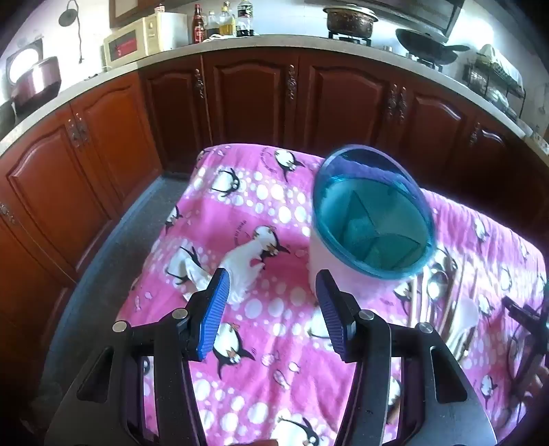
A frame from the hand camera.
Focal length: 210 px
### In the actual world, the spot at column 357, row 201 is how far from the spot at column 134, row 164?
112.7 cm

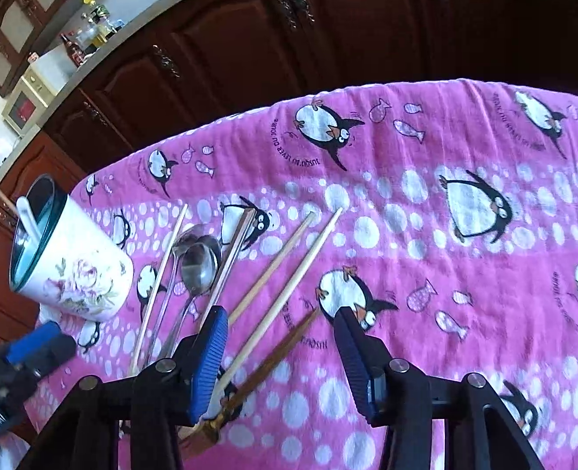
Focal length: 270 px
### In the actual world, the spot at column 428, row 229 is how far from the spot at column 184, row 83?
86.4 cm

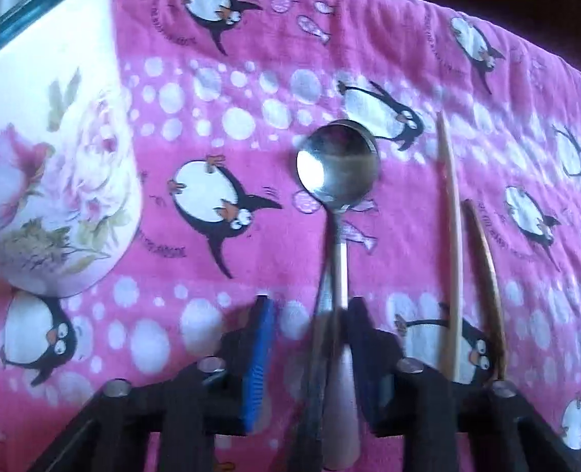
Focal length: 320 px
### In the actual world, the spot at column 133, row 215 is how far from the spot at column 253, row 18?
14.3 cm

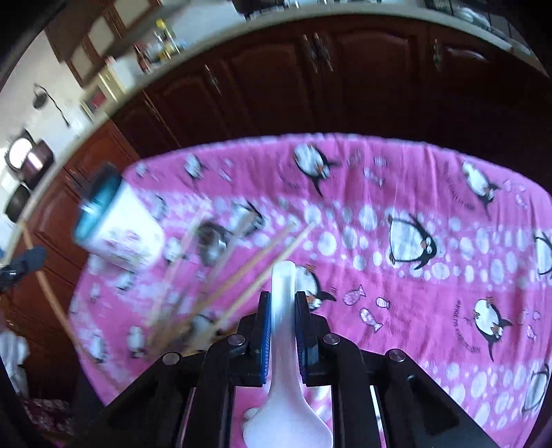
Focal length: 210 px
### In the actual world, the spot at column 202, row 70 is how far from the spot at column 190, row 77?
7.2 cm

